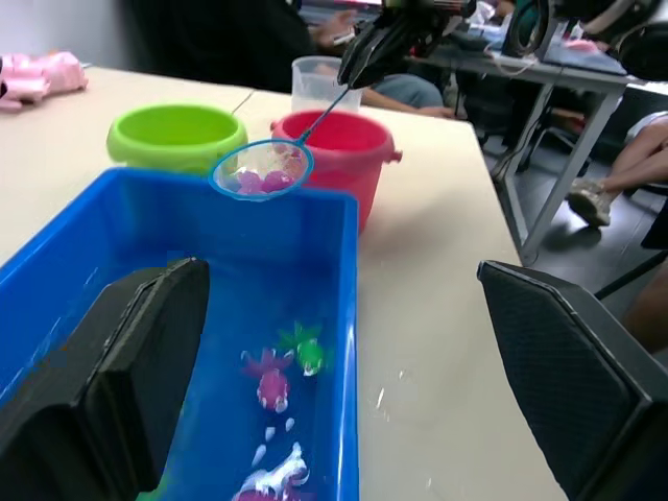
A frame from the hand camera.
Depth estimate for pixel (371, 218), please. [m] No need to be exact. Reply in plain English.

The depth is 0.45 m.

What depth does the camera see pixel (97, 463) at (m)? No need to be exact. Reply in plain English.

Around 0.06 m.

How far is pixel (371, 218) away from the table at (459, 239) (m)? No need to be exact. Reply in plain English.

Looks like 0.10 m.

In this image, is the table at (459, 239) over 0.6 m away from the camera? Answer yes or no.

No.

